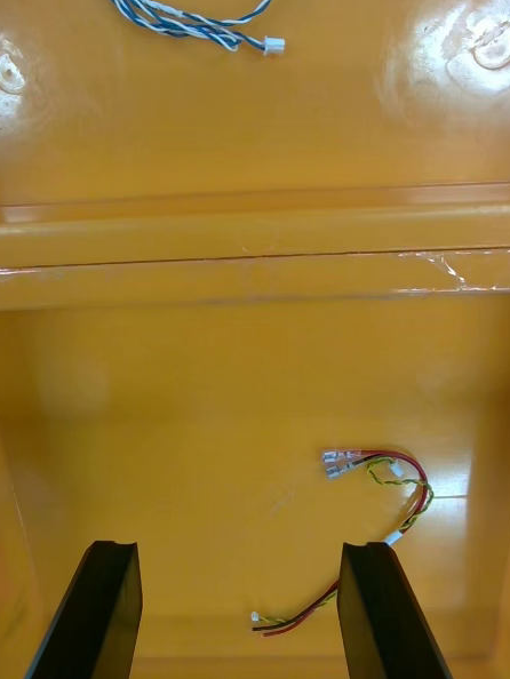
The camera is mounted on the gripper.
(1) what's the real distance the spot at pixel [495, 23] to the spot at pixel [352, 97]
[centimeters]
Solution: They're about 6.3 cm apart.
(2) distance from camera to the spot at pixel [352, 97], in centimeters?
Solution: 19.6 cm, roughly.
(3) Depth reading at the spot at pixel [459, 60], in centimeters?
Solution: Looks like 19.2 cm.
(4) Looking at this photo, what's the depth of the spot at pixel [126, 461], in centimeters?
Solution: Around 25.8 cm.
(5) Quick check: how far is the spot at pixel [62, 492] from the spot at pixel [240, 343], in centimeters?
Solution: Looks like 14.3 cm.
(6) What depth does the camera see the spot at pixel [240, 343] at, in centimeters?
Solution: 23.4 cm from the camera.
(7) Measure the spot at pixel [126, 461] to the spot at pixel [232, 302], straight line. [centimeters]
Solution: Straight line: 14.4 cm.
